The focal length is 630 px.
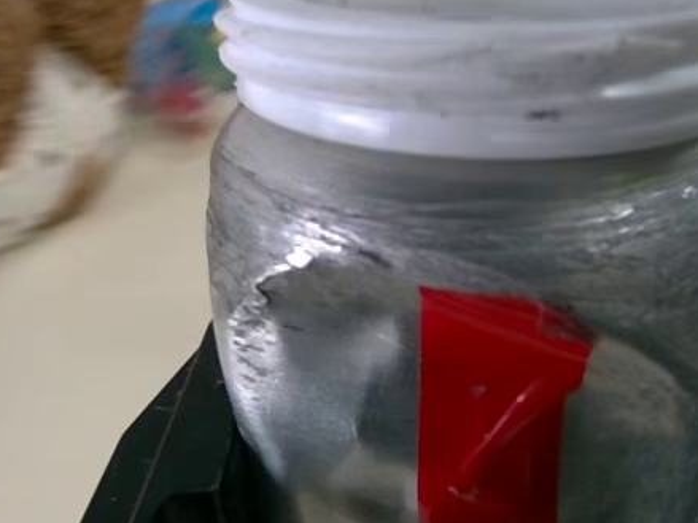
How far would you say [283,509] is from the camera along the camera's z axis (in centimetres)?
6.3

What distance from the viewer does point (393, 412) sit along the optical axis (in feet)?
0.181

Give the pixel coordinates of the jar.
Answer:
[487, 345]

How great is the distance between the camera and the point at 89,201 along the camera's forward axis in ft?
1.150

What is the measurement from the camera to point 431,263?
54 millimetres

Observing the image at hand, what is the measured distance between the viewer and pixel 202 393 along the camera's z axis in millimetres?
69

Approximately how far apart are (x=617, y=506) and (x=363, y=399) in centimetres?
2.5

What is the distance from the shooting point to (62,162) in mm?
289

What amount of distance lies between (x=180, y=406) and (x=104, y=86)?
27.9 centimetres

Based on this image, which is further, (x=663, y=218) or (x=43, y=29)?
(x=43, y=29)

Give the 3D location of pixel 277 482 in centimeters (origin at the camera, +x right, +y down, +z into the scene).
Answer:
(-0.7, 2.1, 6.2)

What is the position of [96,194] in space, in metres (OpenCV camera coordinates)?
(-0.140, -0.037, 0.356)

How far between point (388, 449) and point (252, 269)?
2.0 cm

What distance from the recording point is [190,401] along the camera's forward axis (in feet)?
0.225

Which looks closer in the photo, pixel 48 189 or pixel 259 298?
pixel 259 298

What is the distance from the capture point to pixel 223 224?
0.062 meters
